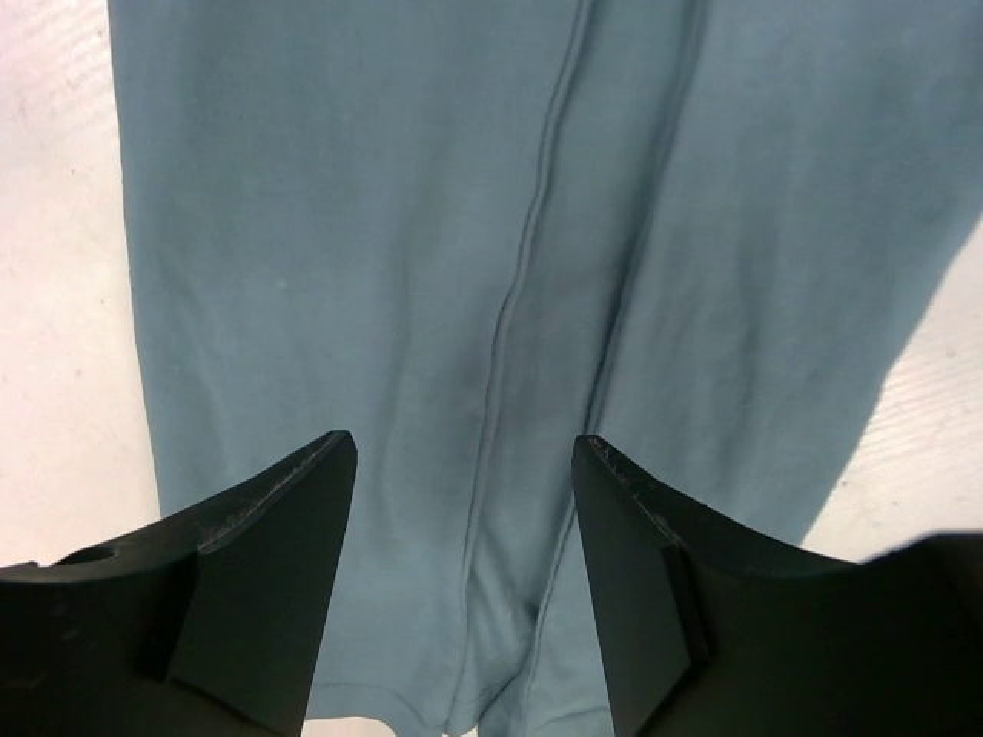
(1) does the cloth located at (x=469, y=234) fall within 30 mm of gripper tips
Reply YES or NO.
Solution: NO
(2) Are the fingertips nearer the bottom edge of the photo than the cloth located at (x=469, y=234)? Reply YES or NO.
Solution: YES
